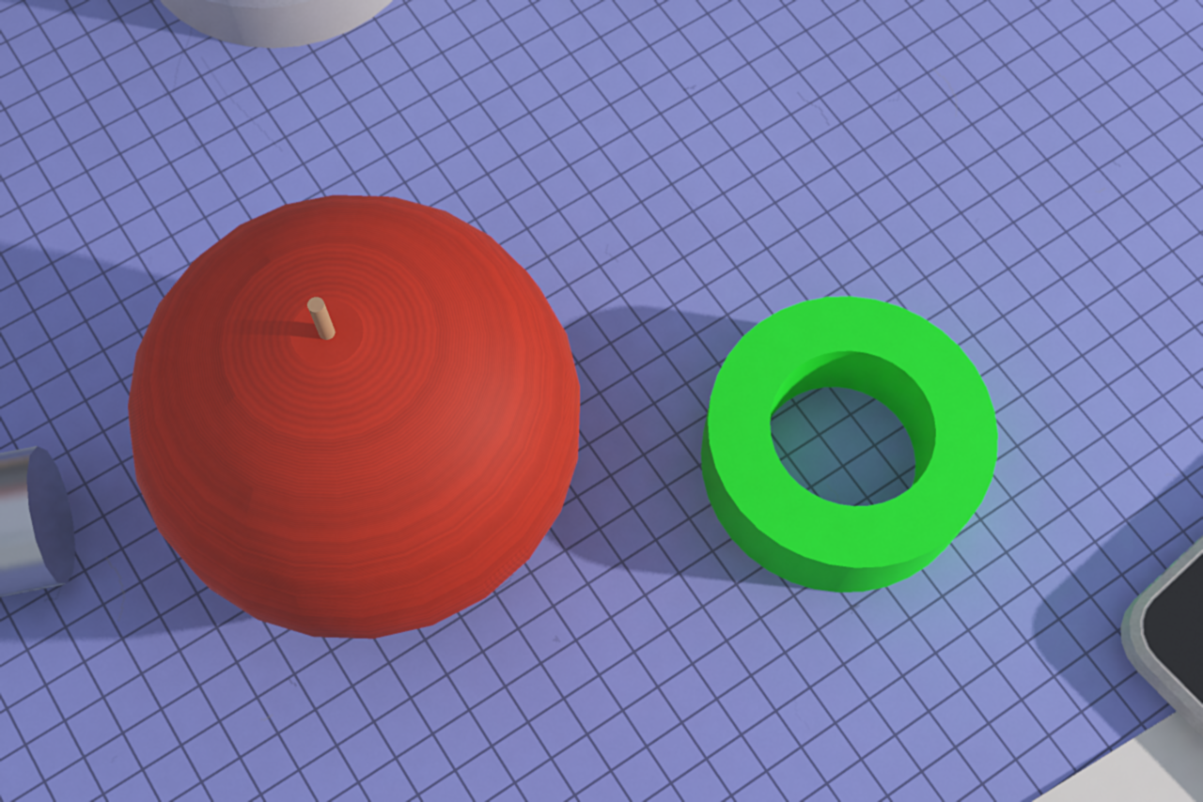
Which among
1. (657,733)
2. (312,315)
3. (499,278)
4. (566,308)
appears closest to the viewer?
(312,315)

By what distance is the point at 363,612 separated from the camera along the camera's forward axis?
0.241 m

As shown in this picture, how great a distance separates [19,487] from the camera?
10.59 inches

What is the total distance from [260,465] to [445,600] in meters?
0.040

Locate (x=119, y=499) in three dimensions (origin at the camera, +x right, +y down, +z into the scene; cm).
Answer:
(-9.7, 2.0, 29.6)

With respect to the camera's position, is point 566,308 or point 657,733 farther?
point 566,308

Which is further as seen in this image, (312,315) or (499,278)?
(499,278)

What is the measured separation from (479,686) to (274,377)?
0.085 meters

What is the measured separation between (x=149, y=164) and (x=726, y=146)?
0.418 ft

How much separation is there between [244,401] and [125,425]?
0.085 meters

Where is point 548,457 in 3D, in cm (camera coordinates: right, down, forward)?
(-0.9, 0.9, 24.6)

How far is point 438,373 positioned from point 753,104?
133 mm

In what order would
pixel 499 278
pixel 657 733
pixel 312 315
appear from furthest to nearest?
1. pixel 657 733
2. pixel 499 278
3. pixel 312 315

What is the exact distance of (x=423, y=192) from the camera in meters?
0.322

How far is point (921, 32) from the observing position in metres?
0.339

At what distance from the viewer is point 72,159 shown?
0.324 metres

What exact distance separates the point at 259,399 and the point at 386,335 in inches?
0.86

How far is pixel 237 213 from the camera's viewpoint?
0.320 m

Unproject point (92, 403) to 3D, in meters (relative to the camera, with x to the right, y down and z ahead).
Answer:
(-0.105, 0.000, 0.303)

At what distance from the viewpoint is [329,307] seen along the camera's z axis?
231mm

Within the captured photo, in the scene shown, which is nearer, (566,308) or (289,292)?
(289,292)

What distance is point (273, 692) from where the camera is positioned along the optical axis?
0.282 metres

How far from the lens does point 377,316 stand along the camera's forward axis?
232 millimetres
